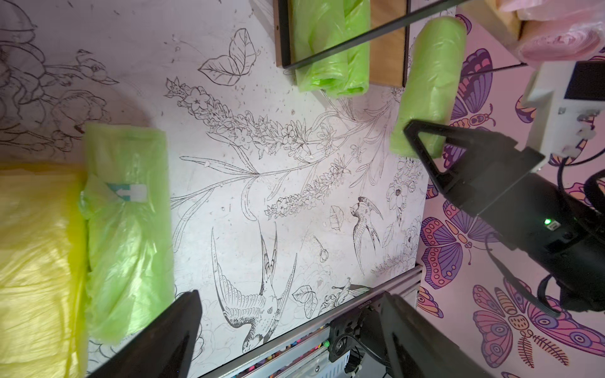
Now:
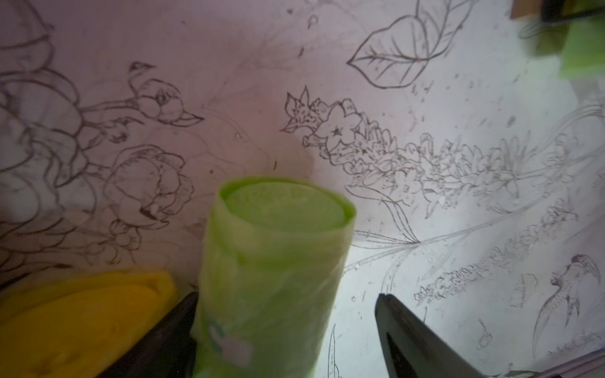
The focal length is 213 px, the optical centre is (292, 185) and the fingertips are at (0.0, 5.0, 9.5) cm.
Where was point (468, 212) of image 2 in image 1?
[284, 159]
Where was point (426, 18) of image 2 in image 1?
[235, 58]
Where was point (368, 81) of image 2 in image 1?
[210, 80]
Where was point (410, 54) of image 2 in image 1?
[230, 71]
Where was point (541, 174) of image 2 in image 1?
[319, 143]
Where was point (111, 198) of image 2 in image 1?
[55, 116]
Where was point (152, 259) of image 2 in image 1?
[77, 160]
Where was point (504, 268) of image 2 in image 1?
[318, 199]
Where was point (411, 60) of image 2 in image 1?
[231, 74]
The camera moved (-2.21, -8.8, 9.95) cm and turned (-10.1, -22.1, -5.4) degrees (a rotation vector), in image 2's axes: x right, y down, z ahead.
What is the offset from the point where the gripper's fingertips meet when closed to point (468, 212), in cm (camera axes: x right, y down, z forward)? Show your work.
Same point in image 1: (284, 159)
Lens distortion: small
Without the rotation = (284, 159) rotated by (10.1, 22.1, 5.4) degrees = (376, 120)
Disparity in x = 376 − 468 = -92 px
Pixels from centre = 376 − 292 = 84 px
Depth = (focal length × move right − pixels from centre × move ahead) ÷ disparity = (213 × (-2.21) − 84 × 9.95) ÷ (-92) = (-470.73 − 835.8) ÷ (-92) = -1306.53 ÷ (-92) = 14.2 cm
Right of the camera = (x − centre x) × depth ÷ focal length = (468 − 292) × 14.2 ÷ 213 = 11.7 cm
Down from the camera = (y − centre y) × depth ÷ focal length = (212 − 185) × 14.2 ÷ 213 = 1.8 cm
From the fingertips = (right, down, depth) − fingertips = (11.7, 1.8, 14.2) − (0.0, 5.0, 9.5) = (11.7, -3.2, 4.7) cm
Would the fingertips close on that exact spot? no
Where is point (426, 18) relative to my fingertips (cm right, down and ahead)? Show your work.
Same point in image 1: (235, 58)
Lens distortion: small
Without the rotation = (235, 58) rotated by (10.1, 22.1, 5.4) degrees = (332, 2)
Disparity in x = 332 − 426 = -94 px
Pixels from centre = 332 − 292 = 40 px
Depth = (focal length × move right − pixels from centre × move ahead) ÷ disparity = (213 × (-2.21) − 40 × 9.95) ÷ (-94) = (-470.73 − 398) ÷ (-94) = -868.73 ÷ (-94) = 9.2 cm
Right of the camera ≈ 5.9 cm
Down from the camera ≈ -6.8 cm
From the fingertips = (right, down, depth) − fingertips = (5.9, -6.8, 9.2) − (0.0, 5.0, 9.5) = (5.9, -11.8, -0.3) cm
Would the fingertips close on that exact spot? no
